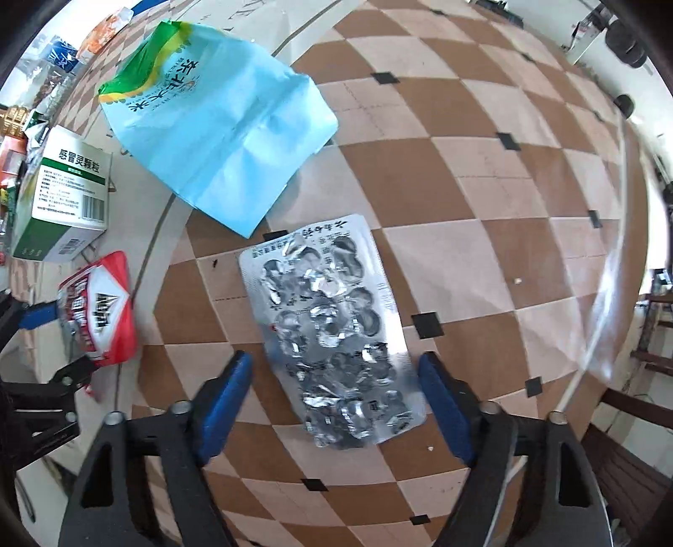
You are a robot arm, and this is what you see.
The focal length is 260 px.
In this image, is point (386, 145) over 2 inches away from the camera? Yes.
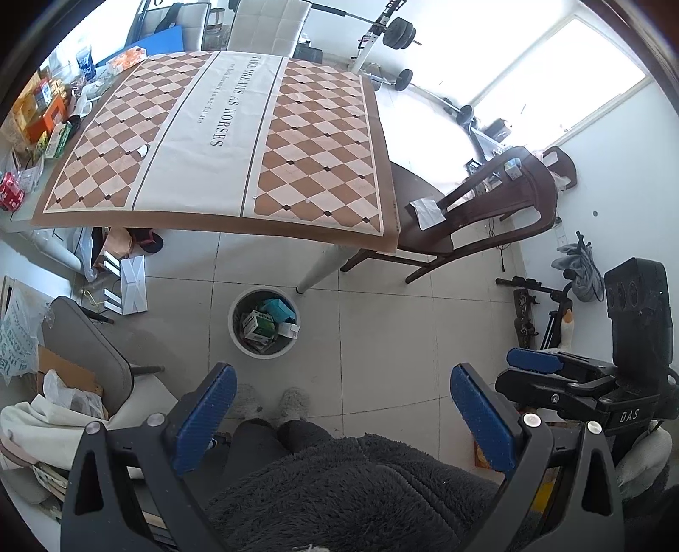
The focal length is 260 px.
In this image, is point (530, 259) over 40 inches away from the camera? Yes.
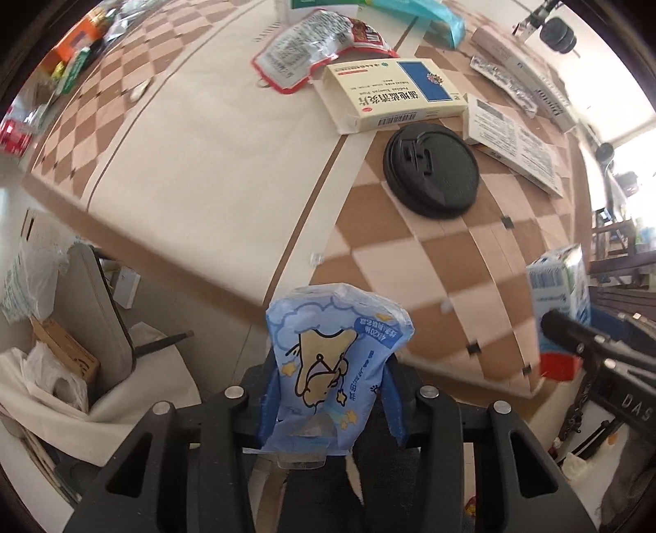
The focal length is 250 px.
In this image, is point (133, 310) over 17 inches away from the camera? Yes.
